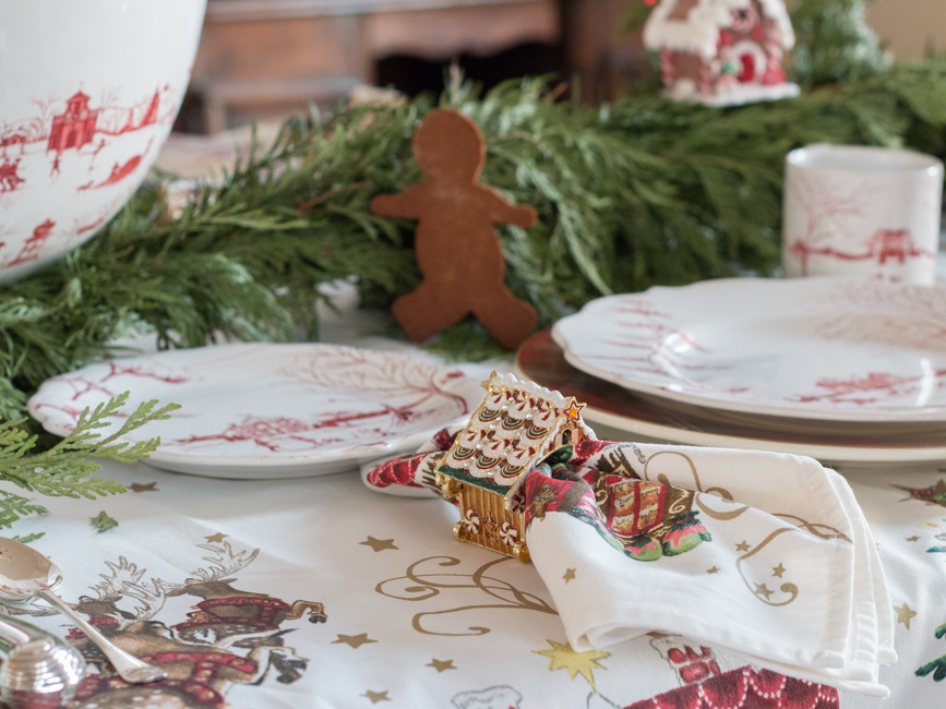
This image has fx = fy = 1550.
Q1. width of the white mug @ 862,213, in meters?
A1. about 0.090 meters

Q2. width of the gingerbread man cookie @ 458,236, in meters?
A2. about 0.092 meters

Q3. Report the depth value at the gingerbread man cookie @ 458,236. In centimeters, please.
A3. about 87.6 centimeters

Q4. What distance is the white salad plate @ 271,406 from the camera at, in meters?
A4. about 0.723 meters

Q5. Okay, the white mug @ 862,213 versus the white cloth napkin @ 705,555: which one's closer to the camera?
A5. the white cloth napkin

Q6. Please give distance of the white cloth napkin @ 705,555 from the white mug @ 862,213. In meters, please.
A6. about 0.392 meters

